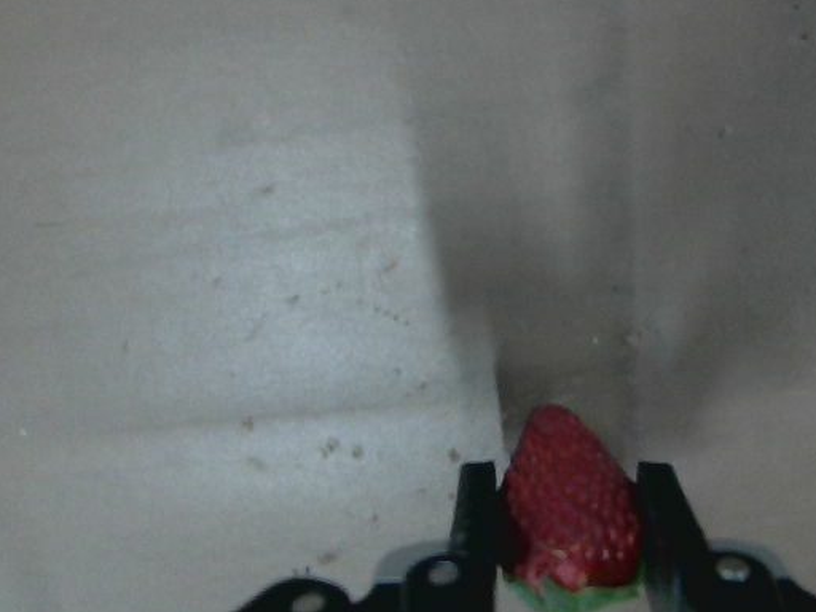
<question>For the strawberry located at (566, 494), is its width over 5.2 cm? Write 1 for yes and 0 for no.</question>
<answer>0</answer>
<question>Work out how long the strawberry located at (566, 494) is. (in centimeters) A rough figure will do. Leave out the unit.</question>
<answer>4</answer>
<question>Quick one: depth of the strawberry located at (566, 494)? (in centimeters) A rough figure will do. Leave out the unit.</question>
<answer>14</answer>
